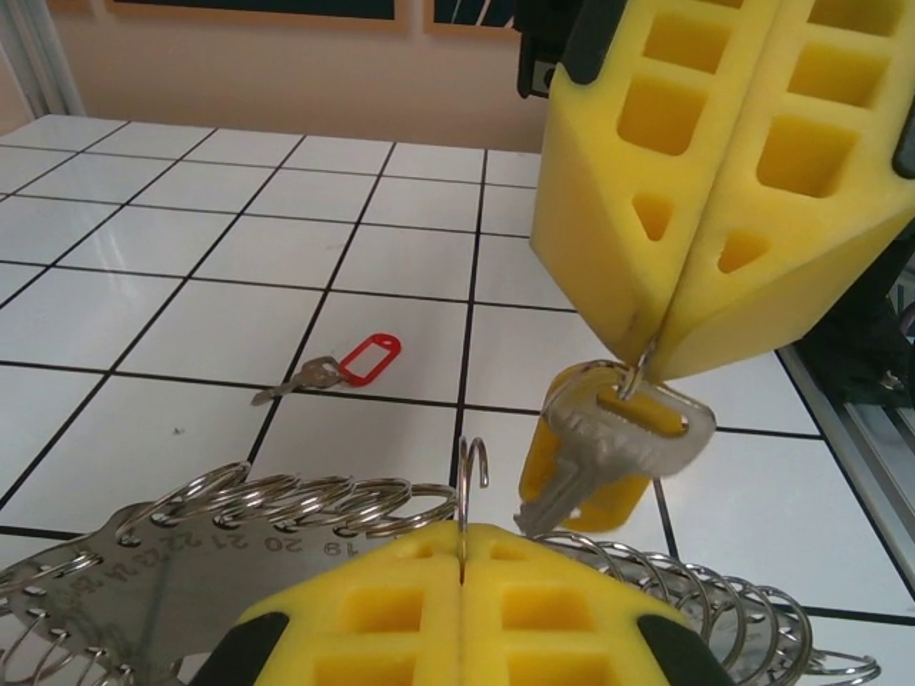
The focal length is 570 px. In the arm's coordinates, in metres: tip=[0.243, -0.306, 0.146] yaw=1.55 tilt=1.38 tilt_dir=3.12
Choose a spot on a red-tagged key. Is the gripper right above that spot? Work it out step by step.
Red-tagged key: at (352, 363)
Going straight down, the gripper lands: below the picture
Offset right in the picture ≈ -0.059 m
Offset up in the picture ≈ 0.205 m
Picture right, in the arm's axes = (cos(yaw), sin(yaw)) = (cos(1.55), sin(1.55)) = (0.021, 1.000)
Picture up, in the arm's axes = (-sin(yaw), cos(yaw)) = (-1.000, 0.021)
Move = offset right × picture right + offset up × picture up = -0.059 × (0.021, 1.000) + 0.205 × (-1.000, 0.021) = (-0.206, -0.055) m
New position = tip + move = (0.243, -0.306) + (-0.206, -0.055) = (0.037, -0.361) m
Length of the move = √((-0.206)² + (-0.055)²) = 0.213 m
Lined up (within 0.02 m)? 0.213 ≥ 0.02, so no
